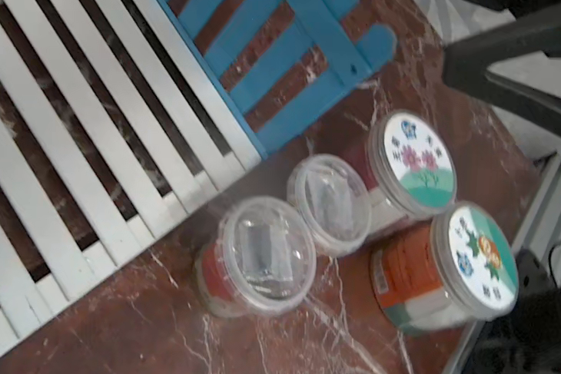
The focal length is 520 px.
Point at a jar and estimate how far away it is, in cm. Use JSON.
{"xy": [447, 266], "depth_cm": 38.7}
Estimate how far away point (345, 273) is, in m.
0.435
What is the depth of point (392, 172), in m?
0.393
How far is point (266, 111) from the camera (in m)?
0.469
